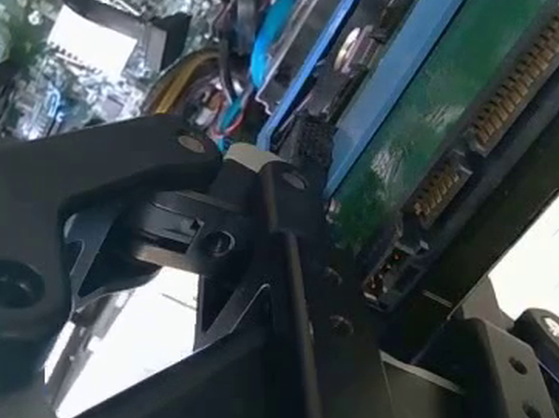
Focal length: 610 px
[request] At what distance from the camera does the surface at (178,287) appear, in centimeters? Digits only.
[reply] 28.7
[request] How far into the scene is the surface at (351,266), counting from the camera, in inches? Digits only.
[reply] 3.8
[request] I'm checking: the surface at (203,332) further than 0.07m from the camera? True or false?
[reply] True.
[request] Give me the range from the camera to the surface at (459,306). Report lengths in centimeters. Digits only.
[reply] 10.6
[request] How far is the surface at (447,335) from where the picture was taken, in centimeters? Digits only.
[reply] 10.7
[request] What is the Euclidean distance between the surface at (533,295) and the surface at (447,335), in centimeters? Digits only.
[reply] 42.8
